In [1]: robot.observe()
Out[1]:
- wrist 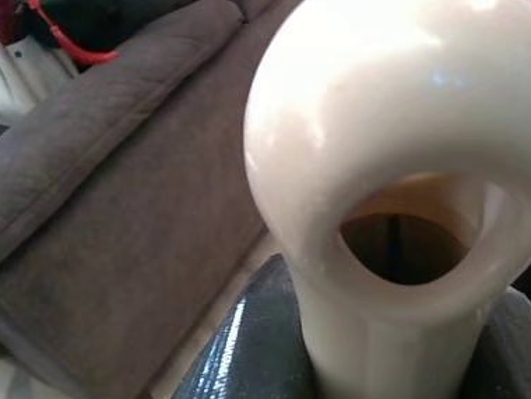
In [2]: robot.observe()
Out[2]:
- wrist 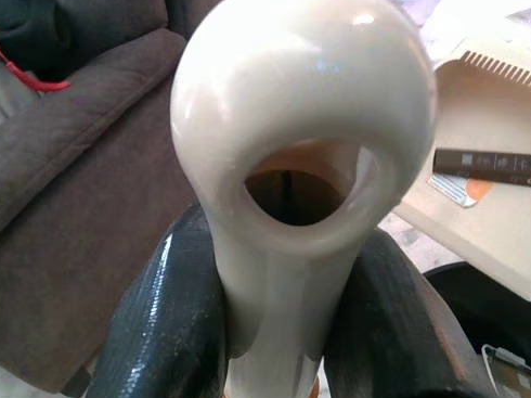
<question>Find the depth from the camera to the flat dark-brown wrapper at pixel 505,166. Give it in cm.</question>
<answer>55.5cm</answer>
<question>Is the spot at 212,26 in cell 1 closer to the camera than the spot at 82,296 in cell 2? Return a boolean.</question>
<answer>false</answer>
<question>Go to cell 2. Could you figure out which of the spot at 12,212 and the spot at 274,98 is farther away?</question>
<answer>the spot at 12,212</answer>
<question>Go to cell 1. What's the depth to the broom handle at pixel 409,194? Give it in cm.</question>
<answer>6.5cm</answer>
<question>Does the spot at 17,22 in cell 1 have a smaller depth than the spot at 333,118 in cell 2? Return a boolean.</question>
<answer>false</answer>
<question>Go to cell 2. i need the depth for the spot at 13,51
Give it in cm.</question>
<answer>76.9cm</answer>
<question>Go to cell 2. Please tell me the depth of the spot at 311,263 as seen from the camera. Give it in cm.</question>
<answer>6.1cm</answer>
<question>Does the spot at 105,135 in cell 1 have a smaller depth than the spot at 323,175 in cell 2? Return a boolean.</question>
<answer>false</answer>
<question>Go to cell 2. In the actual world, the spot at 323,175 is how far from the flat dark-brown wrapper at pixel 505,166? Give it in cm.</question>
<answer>56.4cm</answer>
